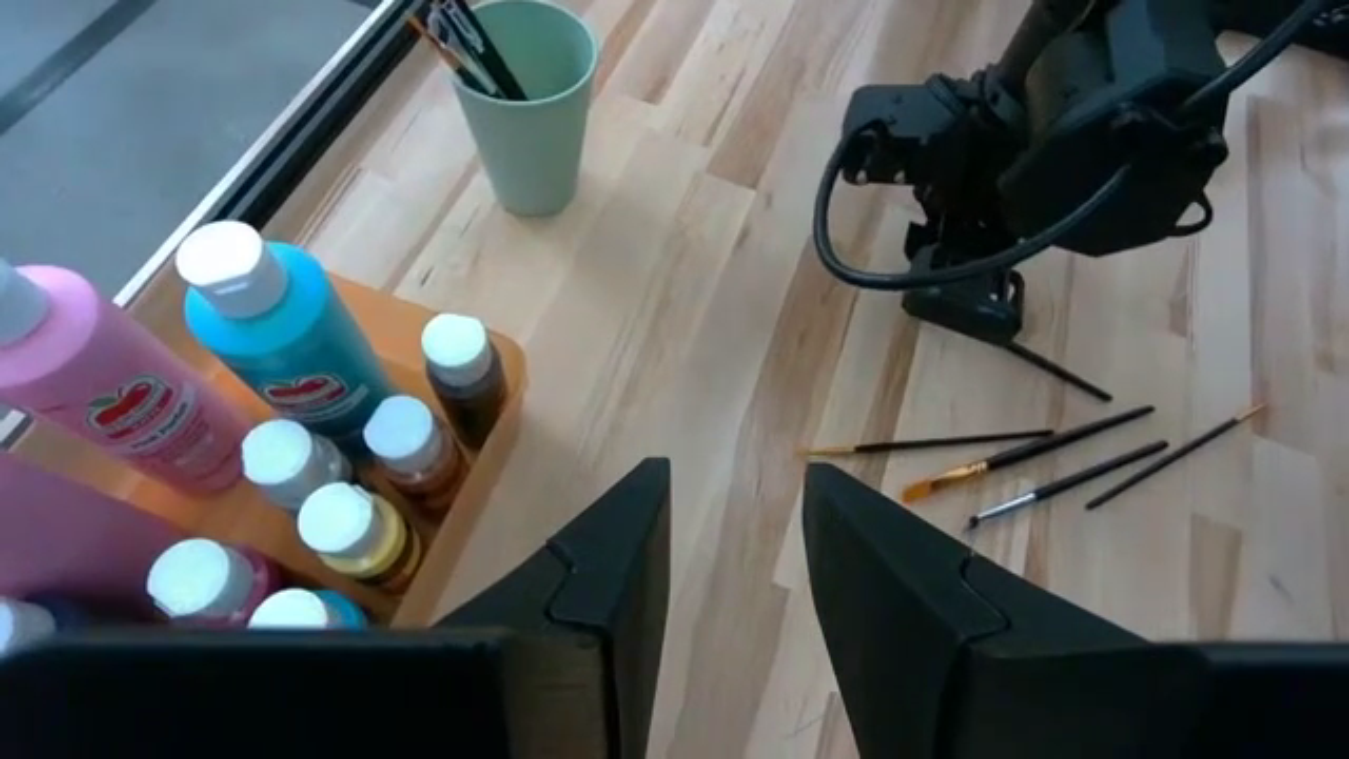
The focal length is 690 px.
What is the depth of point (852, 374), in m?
0.421
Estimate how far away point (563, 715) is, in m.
0.048
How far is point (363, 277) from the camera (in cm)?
41.1
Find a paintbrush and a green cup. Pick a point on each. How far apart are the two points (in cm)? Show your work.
Paintbrush: pixel (1065, 439), depth ~ 41.4 cm
Green cup: pixel (528, 129), depth ~ 36.8 cm
Difference in the image plane ~ 36.1 cm
Depth difference = 41.4 - 36.8 = 4.6 cm
Total distance = sqrt(difference in the image plane**2 + depth difference**2) = sqrt(36.1**2 + 4.6**2) = 36.4 cm
